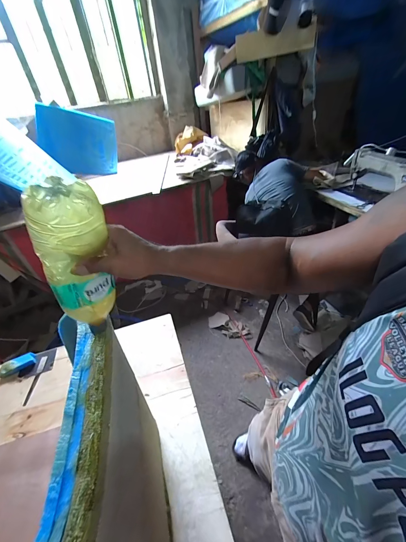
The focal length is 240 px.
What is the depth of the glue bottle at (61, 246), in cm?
34.1
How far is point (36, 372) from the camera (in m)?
1.000
